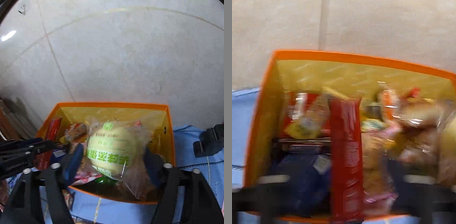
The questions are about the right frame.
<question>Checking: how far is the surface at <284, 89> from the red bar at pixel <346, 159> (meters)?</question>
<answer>0.220 meters</answer>
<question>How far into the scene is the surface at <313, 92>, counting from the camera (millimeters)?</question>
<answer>306 millimeters</answer>
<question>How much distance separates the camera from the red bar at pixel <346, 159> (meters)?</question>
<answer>0.109 meters</answer>
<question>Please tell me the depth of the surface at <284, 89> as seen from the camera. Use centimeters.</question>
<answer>28.5 centimeters</answer>
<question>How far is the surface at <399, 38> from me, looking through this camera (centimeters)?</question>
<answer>21.2 centimeters</answer>
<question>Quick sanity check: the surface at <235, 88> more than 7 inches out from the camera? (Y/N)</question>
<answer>Y</answer>
